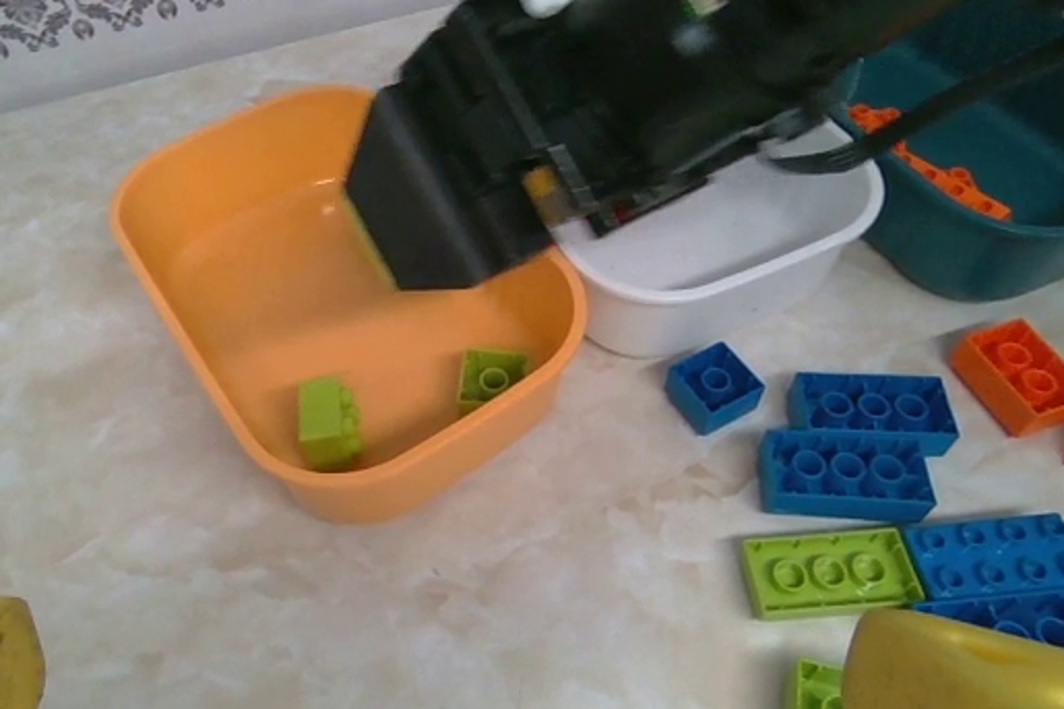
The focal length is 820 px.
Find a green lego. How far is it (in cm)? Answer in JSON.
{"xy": [837, 573], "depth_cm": 32.7}
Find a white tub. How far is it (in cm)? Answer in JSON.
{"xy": [709, 247], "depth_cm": 44.8}
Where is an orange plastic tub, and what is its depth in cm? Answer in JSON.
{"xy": [232, 226], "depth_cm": 47.7}
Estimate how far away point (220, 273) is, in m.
0.462
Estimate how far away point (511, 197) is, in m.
0.218
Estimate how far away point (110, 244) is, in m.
0.492
